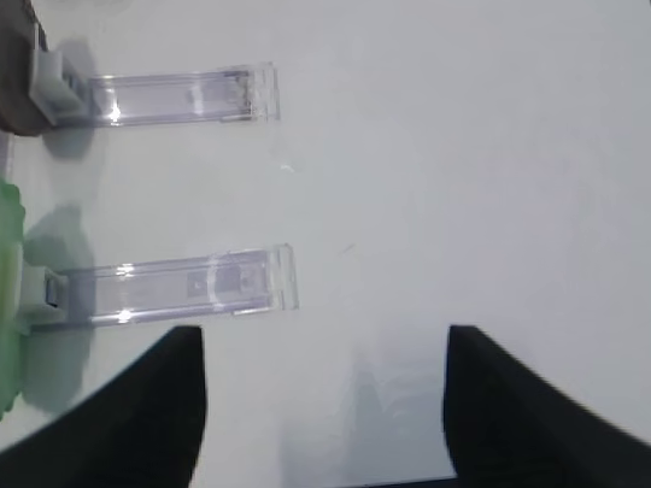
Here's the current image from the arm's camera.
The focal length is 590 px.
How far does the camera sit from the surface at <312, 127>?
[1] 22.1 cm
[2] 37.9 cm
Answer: 2
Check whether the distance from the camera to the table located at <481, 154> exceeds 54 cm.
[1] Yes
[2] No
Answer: 2
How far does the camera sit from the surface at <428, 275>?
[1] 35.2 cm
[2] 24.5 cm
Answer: 1
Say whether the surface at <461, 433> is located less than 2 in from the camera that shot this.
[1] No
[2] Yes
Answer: 1
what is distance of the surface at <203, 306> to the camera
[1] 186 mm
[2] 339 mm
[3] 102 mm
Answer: 2
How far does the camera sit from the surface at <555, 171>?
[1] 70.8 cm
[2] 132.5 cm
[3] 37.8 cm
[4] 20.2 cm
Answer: 3
